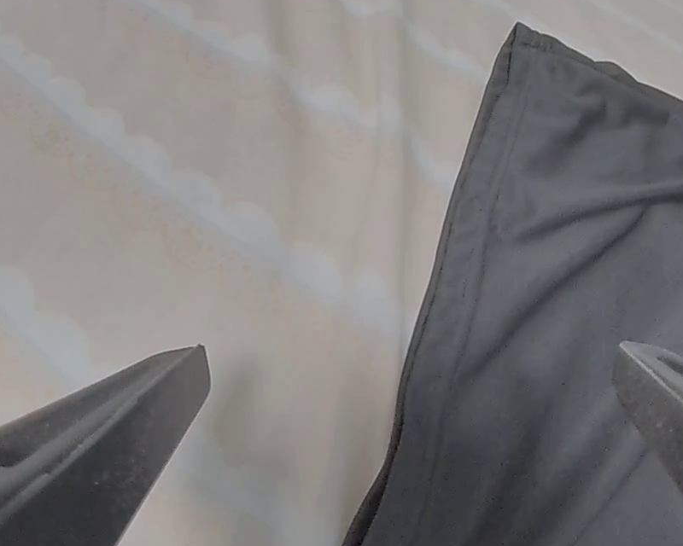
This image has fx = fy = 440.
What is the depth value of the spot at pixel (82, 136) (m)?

0.179 m.

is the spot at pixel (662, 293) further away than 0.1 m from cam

yes

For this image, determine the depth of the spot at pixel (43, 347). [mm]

Depth: 151 mm.

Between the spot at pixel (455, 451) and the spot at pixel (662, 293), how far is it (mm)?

Close to 124 mm.

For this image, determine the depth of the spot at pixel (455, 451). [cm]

About 14.5 cm from the camera.

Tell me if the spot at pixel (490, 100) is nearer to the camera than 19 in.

yes

